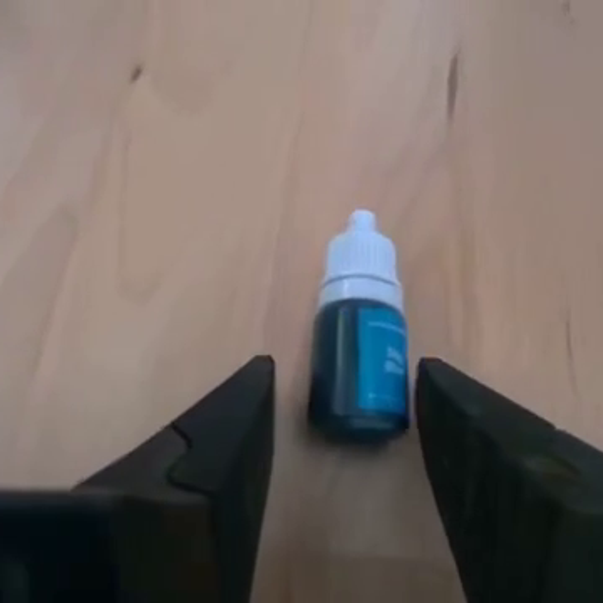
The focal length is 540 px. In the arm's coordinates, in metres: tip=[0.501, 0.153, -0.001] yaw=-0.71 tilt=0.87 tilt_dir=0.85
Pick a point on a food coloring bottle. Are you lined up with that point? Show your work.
Food coloring bottle: at (360, 342)
Where the gripper would land, going straight down: (349, 395)
Error right in the picture ≈ 0.000 m
Error up in the picture ≈ 0.004 m
Picture right, in the arm's axes = (cos(yaw), sin(yaw)) = (cos(-0.71), sin(-0.71)) = (0.758, -0.652)
Picture up, in the arm's axes = (-sin(yaw), cos(yaw)) = (0.652, 0.758)
Move = error right × picture right + error up × picture up = 0.000 × (0.758, -0.652) + 0.004 × (0.652, 0.758) = (0.003, 0.003) m
Target = tip + move = (0.501, 0.153) + (0.003, 0.003) = (0.504, 0.156) m
Distance to move = √(0.003² + 0.003²) = 0.004 m
Lined up (within 0.02 m)? 0.004 < 0.02, so yes
